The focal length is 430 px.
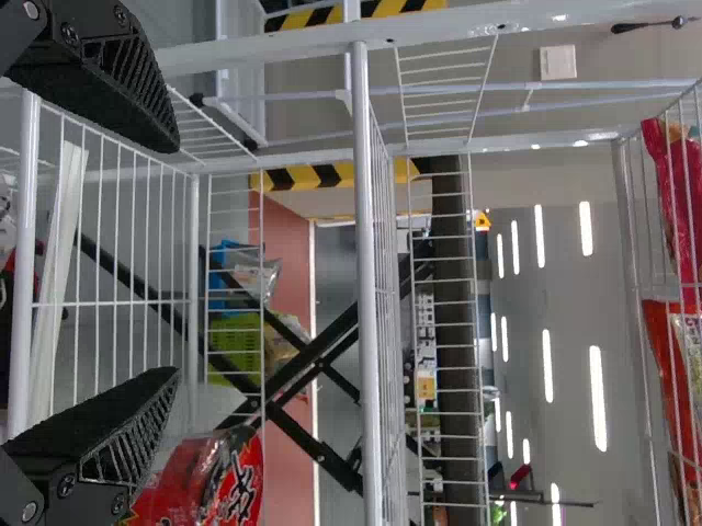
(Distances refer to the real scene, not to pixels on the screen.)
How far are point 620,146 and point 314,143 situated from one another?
49.87 inches

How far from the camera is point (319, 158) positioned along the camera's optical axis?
0.554m

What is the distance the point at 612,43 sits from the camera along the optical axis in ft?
4.784

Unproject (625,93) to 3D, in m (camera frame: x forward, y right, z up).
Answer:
(1.430, 0.924, 0.555)

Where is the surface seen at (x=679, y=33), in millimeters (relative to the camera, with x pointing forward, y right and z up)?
(1418, 1093, 750)

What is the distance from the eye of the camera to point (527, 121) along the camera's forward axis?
58.40 inches

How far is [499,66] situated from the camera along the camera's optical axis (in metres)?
1.522

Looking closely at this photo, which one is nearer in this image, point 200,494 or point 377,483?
point 377,483

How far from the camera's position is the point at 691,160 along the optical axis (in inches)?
15.27

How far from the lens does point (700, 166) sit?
38.4 cm

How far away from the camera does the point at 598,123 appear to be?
1436 millimetres

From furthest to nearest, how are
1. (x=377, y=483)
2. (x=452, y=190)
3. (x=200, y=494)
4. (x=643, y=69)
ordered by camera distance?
(x=643, y=69) → (x=452, y=190) → (x=200, y=494) → (x=377, y=483)

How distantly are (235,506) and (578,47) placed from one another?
169.8 cm

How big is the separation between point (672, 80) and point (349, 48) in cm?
158.6

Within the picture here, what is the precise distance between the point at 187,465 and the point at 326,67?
157.5 cm

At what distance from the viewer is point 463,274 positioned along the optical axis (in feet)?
1.694

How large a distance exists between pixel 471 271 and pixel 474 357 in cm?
10.2

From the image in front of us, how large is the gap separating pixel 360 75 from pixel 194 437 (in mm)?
385

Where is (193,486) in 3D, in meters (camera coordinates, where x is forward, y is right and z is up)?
(0.389, -0.143, -0.207)

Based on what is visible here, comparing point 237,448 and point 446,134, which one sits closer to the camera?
point 237,448

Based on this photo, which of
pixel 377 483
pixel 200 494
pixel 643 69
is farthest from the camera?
pixel 643 69

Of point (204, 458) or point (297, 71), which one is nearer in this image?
point (204, 458)

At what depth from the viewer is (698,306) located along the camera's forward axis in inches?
14.69
